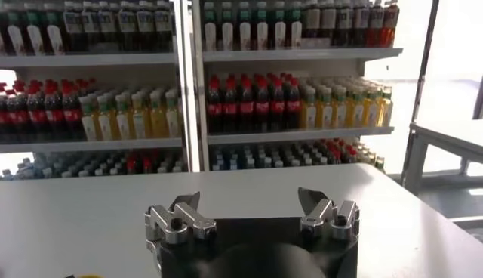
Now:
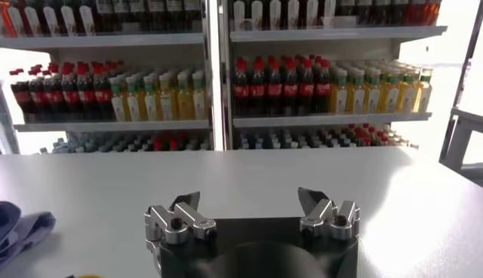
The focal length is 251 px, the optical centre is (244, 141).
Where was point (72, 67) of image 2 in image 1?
[40, 86]
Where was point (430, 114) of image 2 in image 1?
[393, 128]
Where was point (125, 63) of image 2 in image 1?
[97, 81]
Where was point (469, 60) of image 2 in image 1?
[423, 77]
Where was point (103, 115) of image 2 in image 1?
[73, 135]
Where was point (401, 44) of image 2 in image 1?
[366, 63]
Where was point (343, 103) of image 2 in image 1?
[313, 119]
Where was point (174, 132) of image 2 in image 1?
[148, 150]
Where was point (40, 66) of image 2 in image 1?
[4, 85]
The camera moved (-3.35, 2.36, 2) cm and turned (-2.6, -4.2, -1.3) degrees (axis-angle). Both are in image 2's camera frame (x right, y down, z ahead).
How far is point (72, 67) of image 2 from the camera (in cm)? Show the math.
Match in image 1: (40, 86)
Lens distortion: small
Corrected for the turn = (40, 86) rotated by (2.6, 4.2, 1.3) degrees = (68, 73)
Shift in y = 73 - 67 = 6 px, too small to triangulate
Estimated depth ~ 118.9 cm
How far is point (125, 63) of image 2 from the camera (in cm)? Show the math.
Match in image 1: (97, 81)
Lens distortion: small
Corrected for the turn = (97, 81) rotated by (2.6, 4.2, 1.3) degrees = (121, 68)
Shift in y = 68 - 63 = 5 px, too small to triangulate
Estimated depth ~ 135.9 cm
